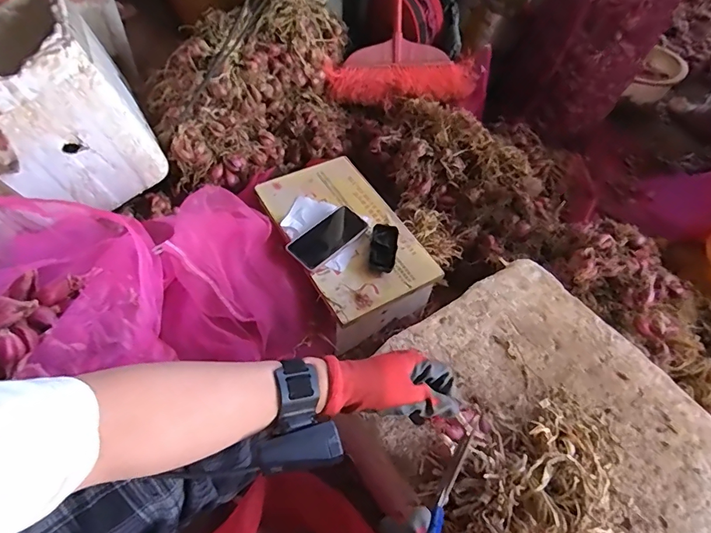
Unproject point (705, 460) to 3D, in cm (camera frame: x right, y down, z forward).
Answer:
(43.5, 24.2, 53.7)

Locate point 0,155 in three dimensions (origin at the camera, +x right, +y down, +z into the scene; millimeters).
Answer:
(-600, -186, 757)

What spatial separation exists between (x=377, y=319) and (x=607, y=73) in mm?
1002

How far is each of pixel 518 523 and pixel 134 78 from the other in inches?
62.08

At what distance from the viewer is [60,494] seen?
0.27m

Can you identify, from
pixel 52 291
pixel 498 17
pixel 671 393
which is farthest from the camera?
pixel 498 17

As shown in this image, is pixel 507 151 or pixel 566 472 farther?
pixel 507 151

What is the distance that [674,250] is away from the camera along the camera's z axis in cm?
111.8

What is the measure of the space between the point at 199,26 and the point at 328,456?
103.5 cm

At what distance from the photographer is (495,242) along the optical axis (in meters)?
0.95

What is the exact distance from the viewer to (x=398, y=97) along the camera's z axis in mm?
1219

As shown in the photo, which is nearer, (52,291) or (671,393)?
(52,291)

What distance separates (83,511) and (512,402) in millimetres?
477

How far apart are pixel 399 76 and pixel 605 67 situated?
1.903ft

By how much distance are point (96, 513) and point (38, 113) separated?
69.7cm

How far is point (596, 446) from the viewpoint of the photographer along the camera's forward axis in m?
0.47

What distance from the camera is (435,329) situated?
0.63 metres

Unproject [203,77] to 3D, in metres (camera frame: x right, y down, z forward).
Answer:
(-0.340, -0.421, 1.017)

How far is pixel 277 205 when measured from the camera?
94.1cm

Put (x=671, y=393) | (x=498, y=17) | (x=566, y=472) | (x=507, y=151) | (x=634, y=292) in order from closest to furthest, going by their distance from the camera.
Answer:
1. (x=566, y=472)
2. (x=671, y=393)
3. (x=634, y=292)
4. (x=507, y=151)
5. (x=498, y=17)

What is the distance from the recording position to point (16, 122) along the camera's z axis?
74.5 centimetres

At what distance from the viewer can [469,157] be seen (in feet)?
3.46

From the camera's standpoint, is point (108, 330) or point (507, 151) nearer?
point (108, 330)
